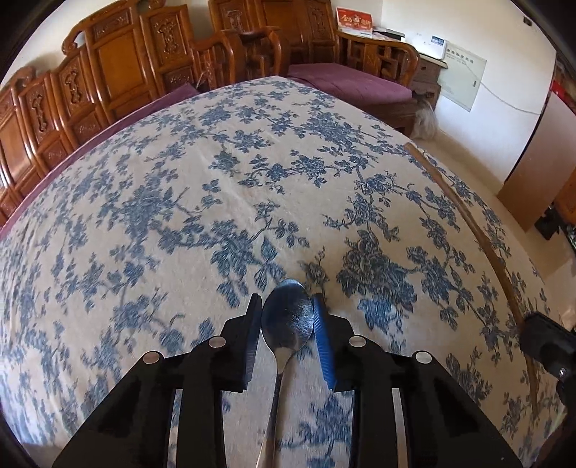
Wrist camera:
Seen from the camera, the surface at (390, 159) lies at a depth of 21.3 centimetres.
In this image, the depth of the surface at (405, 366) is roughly 6.5 centimetres.
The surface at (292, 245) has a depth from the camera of 15.5 centimetres.
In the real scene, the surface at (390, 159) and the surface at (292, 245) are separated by 15.7 centimetres, point to point.
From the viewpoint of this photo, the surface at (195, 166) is 20.9 centimetres away.
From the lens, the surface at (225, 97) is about 32.8 centimetres away.
